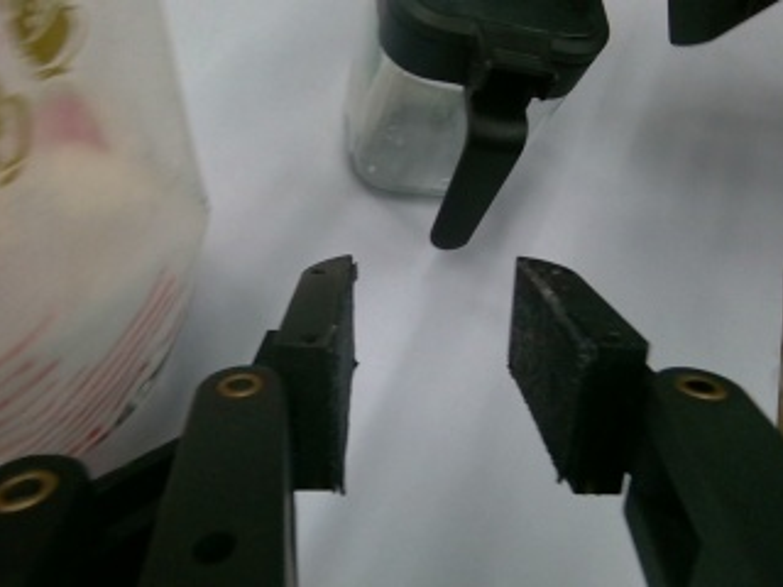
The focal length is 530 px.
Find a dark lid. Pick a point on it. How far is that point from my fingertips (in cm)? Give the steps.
Where the fingertips would meet: pixel (429, 303), depth ≈ 11.2 cm
Dark lid: pixel (451, 40), depth ≈ 15.3 cm
Ahead = object depth - fingertip depth = 15.3 - 11.2 = 4.1 cm
Right of the fingertips ≈ 1.0 cm
Down from the fingertips ≈ -7.5 cm
Straight-line distance = √(ahead² + right² + down²) = √(4.1² + 1.0² + (-7.5)²) = 8.6 cm
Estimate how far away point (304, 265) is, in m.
0.209
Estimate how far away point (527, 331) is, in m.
0.100
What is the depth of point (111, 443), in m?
0.167
